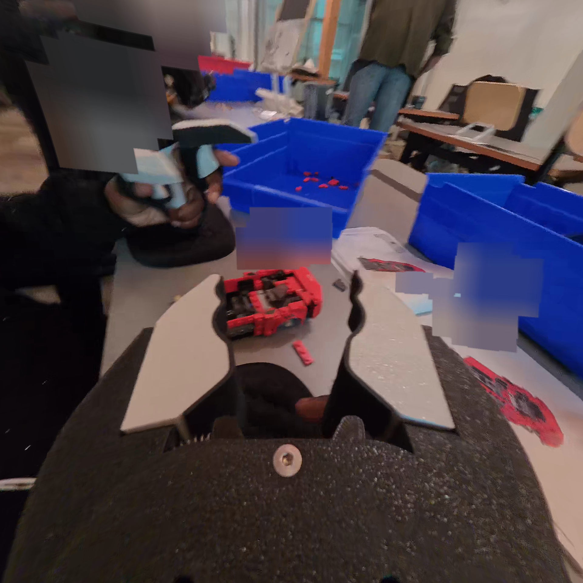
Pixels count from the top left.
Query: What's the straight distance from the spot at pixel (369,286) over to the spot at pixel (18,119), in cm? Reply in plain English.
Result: The spot at pixel (369,286) and the spot at pixel (18,119) are 478.0 cm apart.
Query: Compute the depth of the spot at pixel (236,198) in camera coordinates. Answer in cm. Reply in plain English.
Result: The depth at the spot at pixel (236,198) is 37.4 cm.
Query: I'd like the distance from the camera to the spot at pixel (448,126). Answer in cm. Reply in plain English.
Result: The range from the camera to the spot at pixel (448,126) is 207.4 cm.
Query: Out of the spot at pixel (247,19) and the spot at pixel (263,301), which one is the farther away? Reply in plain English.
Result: As for the spot at pixel (247,19) and the spot at pixel (263,301), the farther away is the spot at pixel (247,19).
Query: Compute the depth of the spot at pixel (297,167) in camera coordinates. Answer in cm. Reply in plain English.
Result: Relative to the camera, the spot at pixel (297,167) sits at a depth of 57.5 cm.
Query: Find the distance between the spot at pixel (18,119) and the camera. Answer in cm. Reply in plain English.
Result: In this image, the depth of the spot at pixel (18,119) is roughly 291.4 cm.
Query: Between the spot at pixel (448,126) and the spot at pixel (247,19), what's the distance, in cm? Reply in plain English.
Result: In the real scene, the spot at pixel (448,126) and the spot at pixel (247,19) are separated by 526.4 cm, point to point.
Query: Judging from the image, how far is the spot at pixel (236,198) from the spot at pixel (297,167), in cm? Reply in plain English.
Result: As the crow flies, the spot at pixel (236,198) to the spot at pixel (297,167) is 27.0 cm.
